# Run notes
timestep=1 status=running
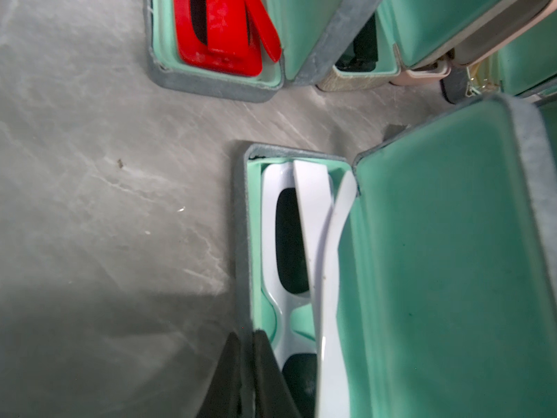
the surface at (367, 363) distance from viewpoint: 5 in
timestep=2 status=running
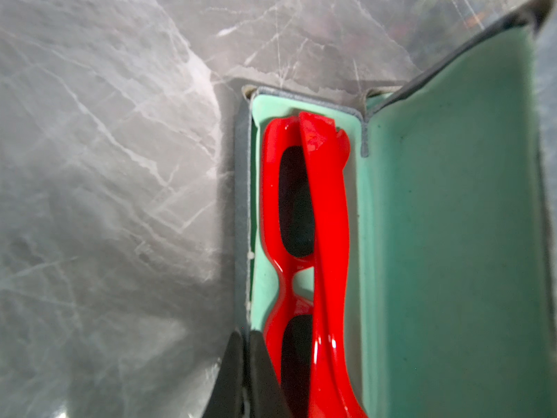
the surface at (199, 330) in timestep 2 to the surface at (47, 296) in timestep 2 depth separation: 1 in
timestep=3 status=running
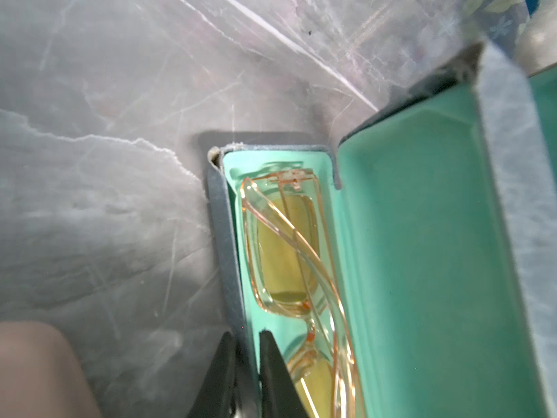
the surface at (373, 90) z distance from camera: 7 in
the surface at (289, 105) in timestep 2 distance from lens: 4 in
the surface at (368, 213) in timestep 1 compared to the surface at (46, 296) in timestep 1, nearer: the surface at (46, 296) in timestep 1
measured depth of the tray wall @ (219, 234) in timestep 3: 4 in
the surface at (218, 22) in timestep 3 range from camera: 5 in
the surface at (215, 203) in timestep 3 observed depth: 4 in
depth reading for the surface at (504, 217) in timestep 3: 3 in
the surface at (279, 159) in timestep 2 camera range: 4 in
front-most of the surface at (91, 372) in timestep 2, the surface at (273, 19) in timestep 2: the surface at (91, 372) in timestep 2
